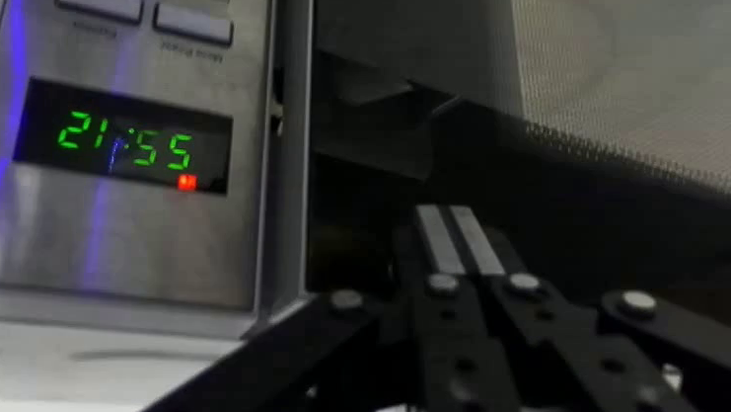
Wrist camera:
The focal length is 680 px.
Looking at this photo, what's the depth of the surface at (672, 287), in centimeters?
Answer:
~23.0 centimeters
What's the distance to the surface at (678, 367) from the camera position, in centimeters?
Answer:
~11.6 centimeters
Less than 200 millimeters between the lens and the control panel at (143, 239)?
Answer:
Yes
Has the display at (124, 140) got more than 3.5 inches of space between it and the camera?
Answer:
Yes
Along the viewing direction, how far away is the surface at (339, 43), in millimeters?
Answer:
~189 millimeters
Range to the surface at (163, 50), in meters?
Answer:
~0.188 meters
